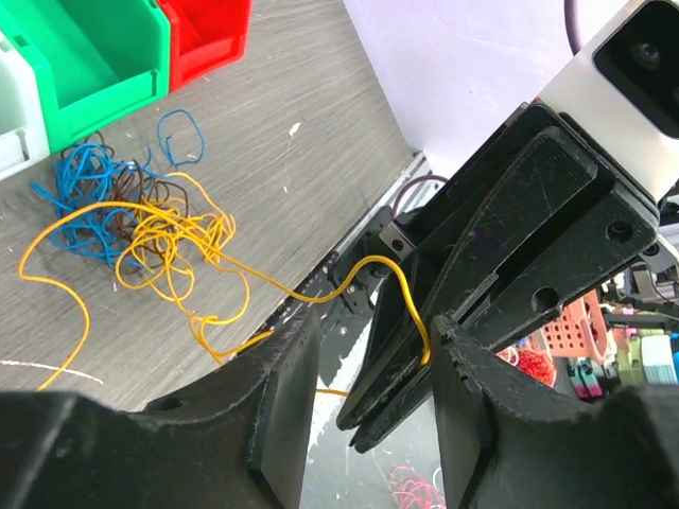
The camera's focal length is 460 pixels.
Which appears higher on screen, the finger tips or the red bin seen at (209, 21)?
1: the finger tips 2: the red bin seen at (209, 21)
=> 2: the red bin seen at (209, 21)
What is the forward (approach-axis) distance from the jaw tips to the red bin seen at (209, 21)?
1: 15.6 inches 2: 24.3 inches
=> 1: 15.6 inches
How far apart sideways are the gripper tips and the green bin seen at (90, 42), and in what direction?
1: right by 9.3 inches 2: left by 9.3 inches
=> 2: left by 9.3 inches
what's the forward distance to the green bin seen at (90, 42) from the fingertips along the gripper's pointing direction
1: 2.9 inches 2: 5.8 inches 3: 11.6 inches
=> 3: 11.6 inches
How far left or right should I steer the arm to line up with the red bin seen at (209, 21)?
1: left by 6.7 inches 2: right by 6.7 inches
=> 1: left by 6.7 inches
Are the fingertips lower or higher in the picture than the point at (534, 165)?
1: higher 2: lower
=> 2: lower
